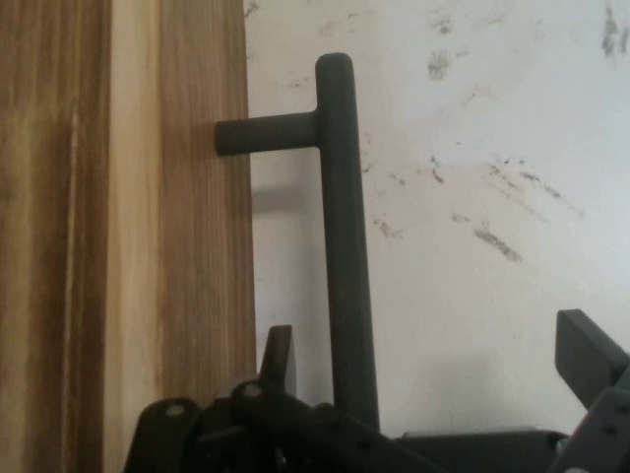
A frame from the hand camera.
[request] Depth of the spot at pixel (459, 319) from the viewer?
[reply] approximately 26.8 cm
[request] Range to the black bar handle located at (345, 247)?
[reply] approximately 21.1 cm
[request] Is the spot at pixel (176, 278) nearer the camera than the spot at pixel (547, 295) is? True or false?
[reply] true
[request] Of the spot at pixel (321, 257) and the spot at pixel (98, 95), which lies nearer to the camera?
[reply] the spot at pixel (98, 95)
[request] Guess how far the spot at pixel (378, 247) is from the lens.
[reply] approximately 28.1 cm
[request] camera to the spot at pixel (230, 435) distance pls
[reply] approximately 11.9 cm
